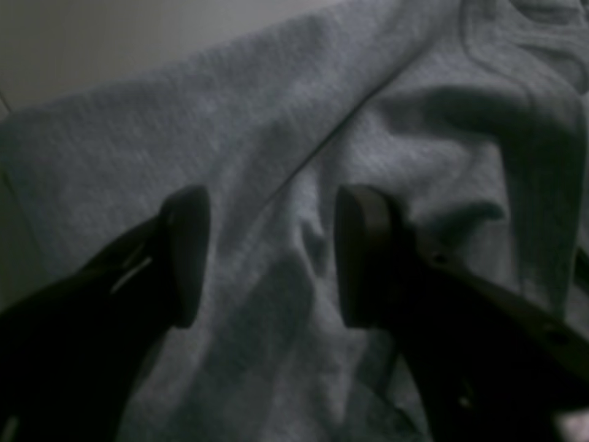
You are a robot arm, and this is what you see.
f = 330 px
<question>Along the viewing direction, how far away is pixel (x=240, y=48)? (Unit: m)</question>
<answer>0.148 meters</answer>
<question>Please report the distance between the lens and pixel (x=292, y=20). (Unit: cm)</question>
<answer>15.7 centimeters</answer>
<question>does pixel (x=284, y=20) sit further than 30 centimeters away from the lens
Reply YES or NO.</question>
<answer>NO</answer>
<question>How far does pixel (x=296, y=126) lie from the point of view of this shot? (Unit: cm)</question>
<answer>14.5 centimeters</answer>
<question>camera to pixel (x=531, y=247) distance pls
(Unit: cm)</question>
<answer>16.9 centimeters</answer>
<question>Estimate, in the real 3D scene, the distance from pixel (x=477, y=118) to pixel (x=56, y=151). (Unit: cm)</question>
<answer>19.0 centimeters</answer>
